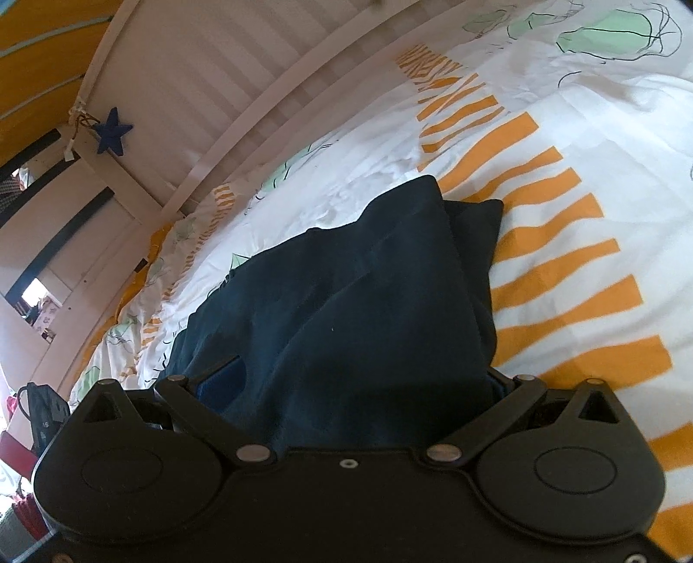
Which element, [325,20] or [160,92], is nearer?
[325,20]

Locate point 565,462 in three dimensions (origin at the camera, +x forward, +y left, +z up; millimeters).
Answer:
(46, -42, -35)

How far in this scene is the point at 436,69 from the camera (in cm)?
50.2

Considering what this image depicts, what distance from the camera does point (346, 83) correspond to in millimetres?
876

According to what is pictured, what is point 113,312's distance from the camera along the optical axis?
3.353ft

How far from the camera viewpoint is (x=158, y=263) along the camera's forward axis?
3.490 ft

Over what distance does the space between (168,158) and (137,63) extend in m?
0.478

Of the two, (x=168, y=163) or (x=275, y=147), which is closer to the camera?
(x=275, y=147)

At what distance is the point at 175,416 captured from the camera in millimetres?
68

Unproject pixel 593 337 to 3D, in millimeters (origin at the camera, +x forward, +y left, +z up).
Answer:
(89, -85, -18)

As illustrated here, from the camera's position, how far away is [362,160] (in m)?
0.418

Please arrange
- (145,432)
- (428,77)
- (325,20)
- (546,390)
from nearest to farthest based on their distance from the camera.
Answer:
1. (145,432)
2. (546,390)
3. (428,77)
4. (325,20)

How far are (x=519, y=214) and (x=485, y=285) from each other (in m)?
0.053

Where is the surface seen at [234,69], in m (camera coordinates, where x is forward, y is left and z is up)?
(0.907, 0.416, 0.767)

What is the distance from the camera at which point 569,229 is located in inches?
4.84

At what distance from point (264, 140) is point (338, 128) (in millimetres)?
580

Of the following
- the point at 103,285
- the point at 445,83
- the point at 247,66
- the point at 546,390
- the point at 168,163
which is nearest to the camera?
the point at 546,390

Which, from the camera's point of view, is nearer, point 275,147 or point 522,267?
point 522,267

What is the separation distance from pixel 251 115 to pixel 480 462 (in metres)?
1.212

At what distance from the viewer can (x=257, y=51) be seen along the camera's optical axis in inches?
33.72

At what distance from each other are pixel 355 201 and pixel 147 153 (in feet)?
4.477

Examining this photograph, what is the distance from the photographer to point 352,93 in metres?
0.792

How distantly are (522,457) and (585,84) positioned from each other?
0.782 ft
